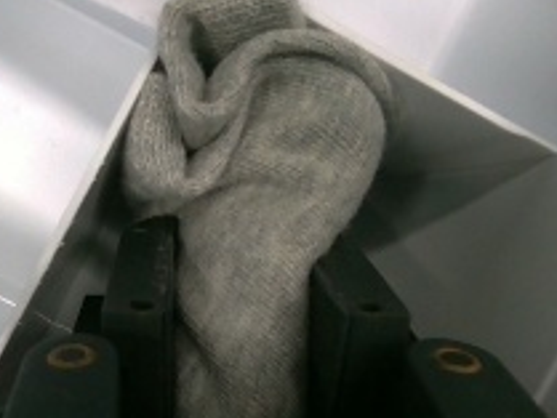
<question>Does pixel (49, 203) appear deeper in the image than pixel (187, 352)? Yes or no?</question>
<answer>Yes.</answer>
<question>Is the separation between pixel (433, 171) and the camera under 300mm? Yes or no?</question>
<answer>Yes.</answer>
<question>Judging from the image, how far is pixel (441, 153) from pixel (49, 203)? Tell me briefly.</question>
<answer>Straight line: 84mm.</answer>
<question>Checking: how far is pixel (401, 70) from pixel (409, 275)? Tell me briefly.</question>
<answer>It's about 45mm.</answer>
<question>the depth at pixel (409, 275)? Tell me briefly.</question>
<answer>114mm, roughly.</answer>
